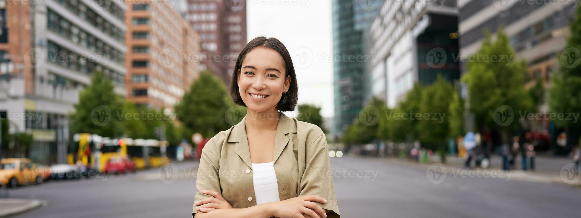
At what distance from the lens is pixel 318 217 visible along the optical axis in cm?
245

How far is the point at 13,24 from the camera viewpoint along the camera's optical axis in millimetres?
41250

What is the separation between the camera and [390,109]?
6988 cm

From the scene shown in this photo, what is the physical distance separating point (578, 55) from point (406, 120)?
26768 millimetres

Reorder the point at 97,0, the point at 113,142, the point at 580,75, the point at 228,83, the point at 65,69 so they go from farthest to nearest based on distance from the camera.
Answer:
the point at 97,0 > the point at 65,69 > the point at 113,142 > the point at 580,75 > the point at 228,83

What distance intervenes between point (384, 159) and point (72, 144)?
40.7 m

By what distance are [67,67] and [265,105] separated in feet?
164

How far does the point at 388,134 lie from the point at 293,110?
61221mm

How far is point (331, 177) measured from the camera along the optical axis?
261 cm

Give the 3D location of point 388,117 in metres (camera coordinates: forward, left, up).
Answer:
(62.06, -11.81, -1.00)

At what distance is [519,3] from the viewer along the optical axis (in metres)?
45.1

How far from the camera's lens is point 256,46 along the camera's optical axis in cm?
267

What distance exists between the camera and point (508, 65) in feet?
112

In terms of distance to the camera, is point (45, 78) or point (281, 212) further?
point (45, 78)

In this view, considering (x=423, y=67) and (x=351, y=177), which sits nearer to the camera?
(x=351, y=177)

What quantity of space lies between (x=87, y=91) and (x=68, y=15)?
947 cm

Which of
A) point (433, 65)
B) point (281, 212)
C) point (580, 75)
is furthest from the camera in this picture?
point (433, 65)

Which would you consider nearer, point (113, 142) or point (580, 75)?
point (580, 75)

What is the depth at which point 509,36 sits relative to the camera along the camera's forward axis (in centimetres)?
4759

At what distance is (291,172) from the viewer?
2582mm

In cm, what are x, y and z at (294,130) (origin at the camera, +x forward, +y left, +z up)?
(269, -2, -11)

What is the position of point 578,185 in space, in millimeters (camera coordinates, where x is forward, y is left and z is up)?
(17219, -9599, -2543)

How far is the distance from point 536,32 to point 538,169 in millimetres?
19920
